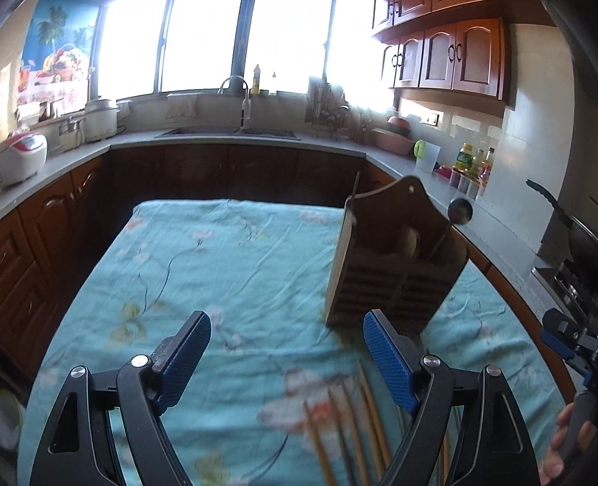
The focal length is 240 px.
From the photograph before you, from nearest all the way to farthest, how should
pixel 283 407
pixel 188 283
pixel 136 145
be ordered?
pixel 283 407
pixel 188 283
pixel 136 145

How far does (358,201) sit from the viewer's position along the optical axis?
0.839ft

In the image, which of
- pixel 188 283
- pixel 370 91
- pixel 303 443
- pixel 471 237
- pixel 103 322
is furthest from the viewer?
pixel 370 91

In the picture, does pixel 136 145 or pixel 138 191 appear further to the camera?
pixel 138 191

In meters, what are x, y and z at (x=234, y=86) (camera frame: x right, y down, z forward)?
(-0.420, -1.076, 1.346)

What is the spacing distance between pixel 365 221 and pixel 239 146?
3.332 feet

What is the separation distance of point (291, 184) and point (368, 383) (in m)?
1.122

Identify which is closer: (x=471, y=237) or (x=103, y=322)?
(x=103, y=322)

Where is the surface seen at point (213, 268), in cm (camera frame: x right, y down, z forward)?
(-12.7, 3.7, 33.8)

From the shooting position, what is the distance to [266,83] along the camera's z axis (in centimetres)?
141.3

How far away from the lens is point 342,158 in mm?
1185

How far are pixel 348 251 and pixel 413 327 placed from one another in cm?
15.7

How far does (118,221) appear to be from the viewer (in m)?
1.158

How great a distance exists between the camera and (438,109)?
4.013ft

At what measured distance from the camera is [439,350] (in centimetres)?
25.9

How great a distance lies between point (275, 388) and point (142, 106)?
1924 millimetres

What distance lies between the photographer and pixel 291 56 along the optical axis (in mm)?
1414

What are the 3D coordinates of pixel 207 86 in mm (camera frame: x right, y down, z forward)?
(-672, -1206, 1453)

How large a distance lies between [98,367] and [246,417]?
16.9cm

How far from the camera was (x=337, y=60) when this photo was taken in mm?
1469

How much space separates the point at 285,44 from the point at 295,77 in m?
0.301

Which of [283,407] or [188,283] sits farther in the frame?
[188,283]

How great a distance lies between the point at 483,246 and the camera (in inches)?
18.57
